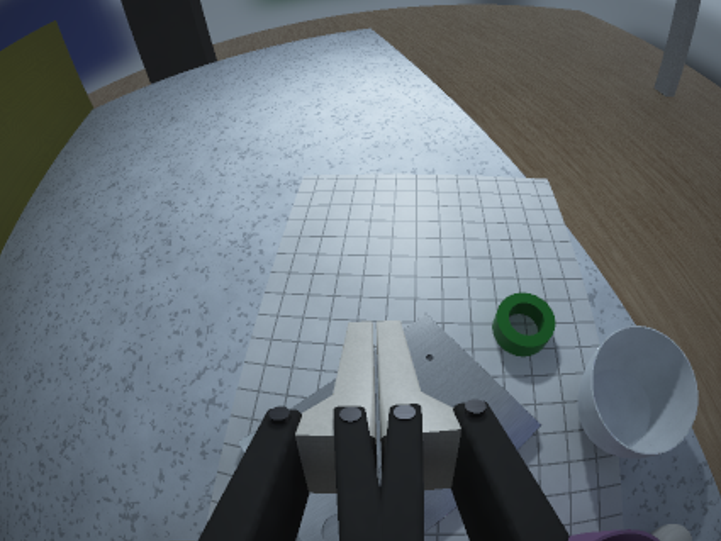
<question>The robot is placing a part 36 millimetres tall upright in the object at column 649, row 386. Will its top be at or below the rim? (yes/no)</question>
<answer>Yes.</answer>
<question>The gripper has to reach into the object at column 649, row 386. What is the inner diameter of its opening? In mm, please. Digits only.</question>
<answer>100</answer>
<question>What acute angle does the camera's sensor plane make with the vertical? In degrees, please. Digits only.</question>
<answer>52</answer>
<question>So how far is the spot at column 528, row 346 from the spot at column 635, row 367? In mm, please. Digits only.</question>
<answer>108</answer>
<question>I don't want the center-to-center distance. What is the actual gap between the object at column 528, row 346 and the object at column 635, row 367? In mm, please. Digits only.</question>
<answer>40</answer>
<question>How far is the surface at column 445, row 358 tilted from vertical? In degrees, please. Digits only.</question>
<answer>90</answer>
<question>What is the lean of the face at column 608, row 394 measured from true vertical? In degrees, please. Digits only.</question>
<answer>90</answer>
